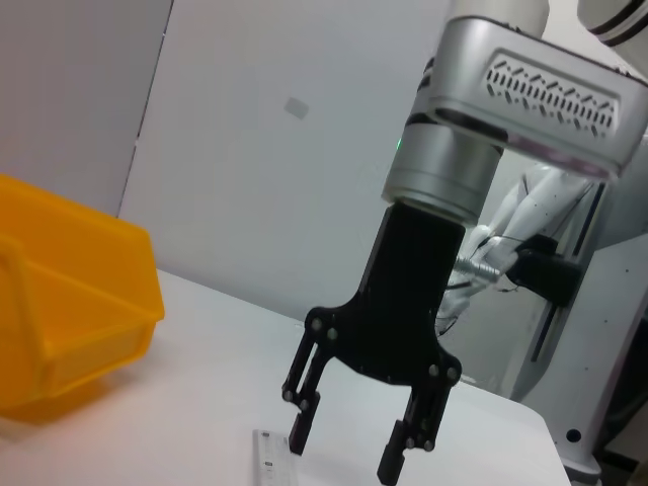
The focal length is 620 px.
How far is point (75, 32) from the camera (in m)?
0.645
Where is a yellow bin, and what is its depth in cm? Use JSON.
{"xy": [71, 305], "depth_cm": 51.0}
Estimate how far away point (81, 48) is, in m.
0.664
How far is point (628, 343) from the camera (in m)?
1.899
